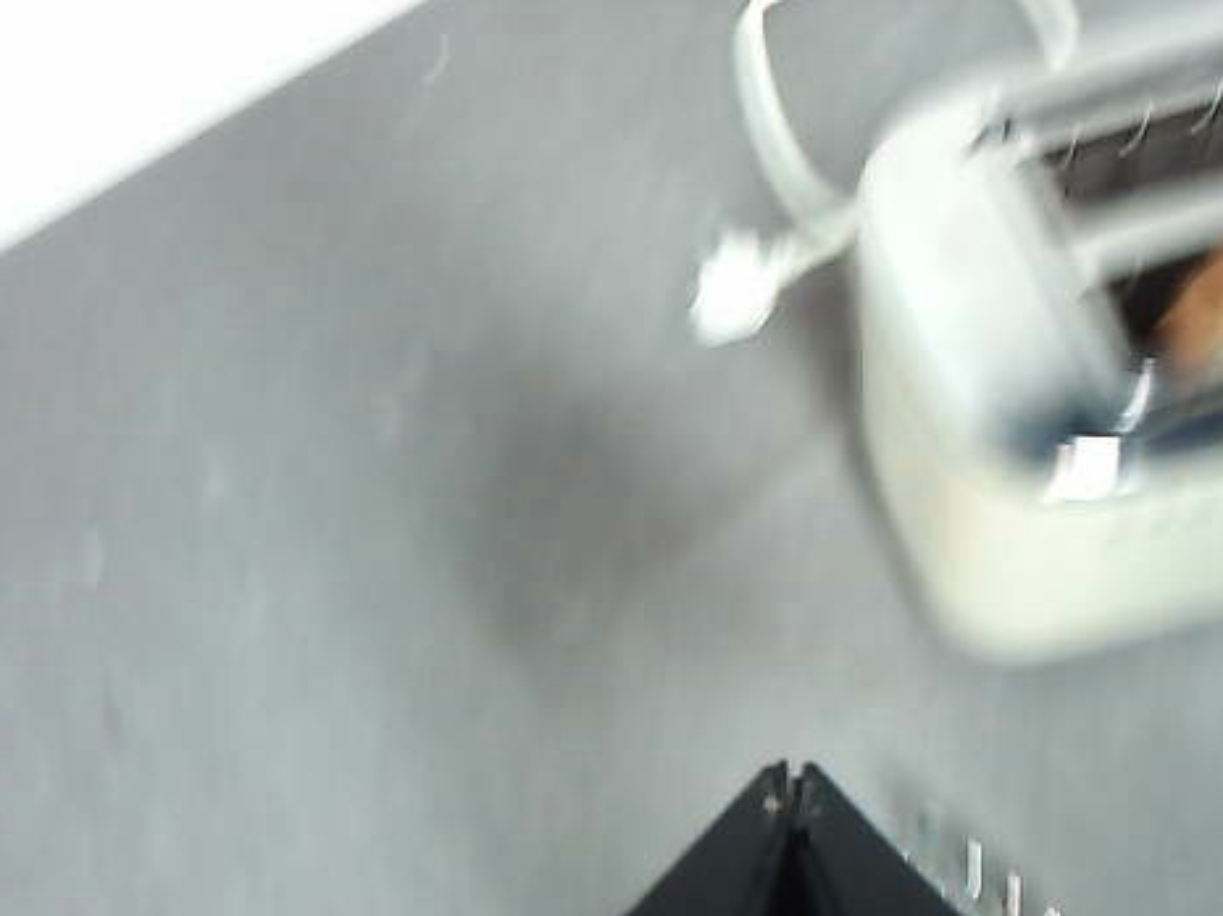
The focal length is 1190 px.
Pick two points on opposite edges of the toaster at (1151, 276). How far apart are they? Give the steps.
Real span ≈ 23.6 cm
Edges: (1151, 19), (1151, 633)
Apparent span = 633 - 19 = 614 px
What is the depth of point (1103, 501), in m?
0.343
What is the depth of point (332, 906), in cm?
48.2
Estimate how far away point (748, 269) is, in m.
0.553
